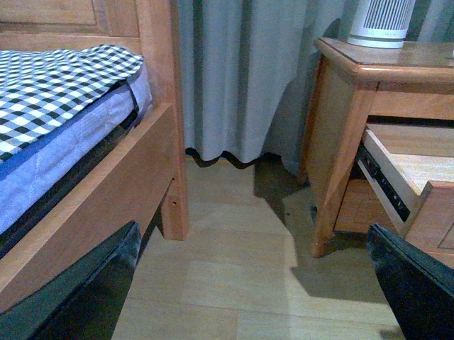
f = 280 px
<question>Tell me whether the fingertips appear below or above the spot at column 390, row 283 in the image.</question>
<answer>Above</answer>
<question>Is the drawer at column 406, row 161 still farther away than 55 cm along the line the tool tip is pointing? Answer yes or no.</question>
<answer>No</answer>
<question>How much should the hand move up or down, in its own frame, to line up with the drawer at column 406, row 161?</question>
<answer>Down 13.7 cm</answer>
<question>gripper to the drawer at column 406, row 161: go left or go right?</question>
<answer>Right</answer>
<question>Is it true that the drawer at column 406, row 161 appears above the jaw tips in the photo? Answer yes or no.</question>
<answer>Yes</answer>
